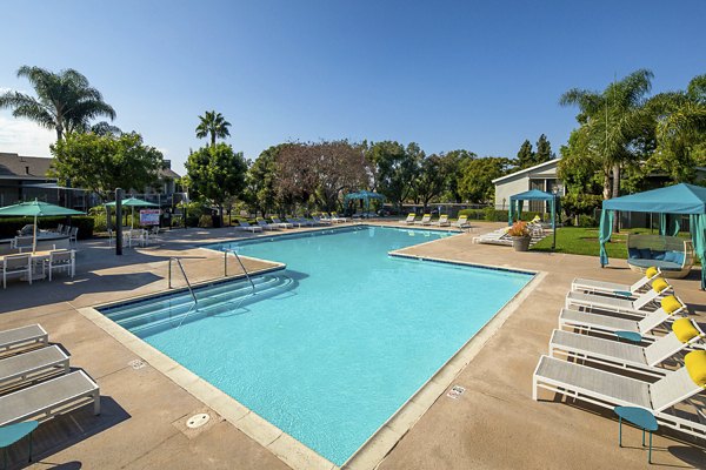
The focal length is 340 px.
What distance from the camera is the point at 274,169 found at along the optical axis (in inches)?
1179

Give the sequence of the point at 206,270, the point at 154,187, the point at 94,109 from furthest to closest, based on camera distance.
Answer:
the point at 154,187, the point at 94,109, the point at 206,270

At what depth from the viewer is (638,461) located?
2916mm

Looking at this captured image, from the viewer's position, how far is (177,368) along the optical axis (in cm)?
459

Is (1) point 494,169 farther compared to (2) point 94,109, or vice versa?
(1) point 494,169

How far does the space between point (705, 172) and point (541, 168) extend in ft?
31.1

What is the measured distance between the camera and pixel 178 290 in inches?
330

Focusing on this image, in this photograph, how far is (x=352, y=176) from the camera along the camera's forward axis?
30.7m

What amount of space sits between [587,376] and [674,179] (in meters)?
23.6

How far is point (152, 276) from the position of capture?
964 centimetres

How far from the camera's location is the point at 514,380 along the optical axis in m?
4.23

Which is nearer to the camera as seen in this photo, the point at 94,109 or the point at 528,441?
the point at 528,441

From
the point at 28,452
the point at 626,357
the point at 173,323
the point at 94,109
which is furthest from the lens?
the point at 94,109

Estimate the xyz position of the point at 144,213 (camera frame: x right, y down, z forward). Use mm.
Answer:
(-10120, -1055, 16609)

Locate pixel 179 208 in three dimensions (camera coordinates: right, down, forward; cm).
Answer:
(-1312, -200, 2591)

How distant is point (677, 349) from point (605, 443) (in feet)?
4.73

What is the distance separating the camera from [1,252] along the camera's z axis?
9.75 metres

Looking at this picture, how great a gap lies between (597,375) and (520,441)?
126 centimetres

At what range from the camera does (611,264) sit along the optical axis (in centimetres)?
1095

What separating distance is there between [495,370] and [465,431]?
143 centimetres

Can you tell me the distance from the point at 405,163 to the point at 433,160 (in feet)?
12.4

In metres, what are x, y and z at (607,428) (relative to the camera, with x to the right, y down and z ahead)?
(2.49, 1.89, 3.35)

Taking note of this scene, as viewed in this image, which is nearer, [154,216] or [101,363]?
[101,363]
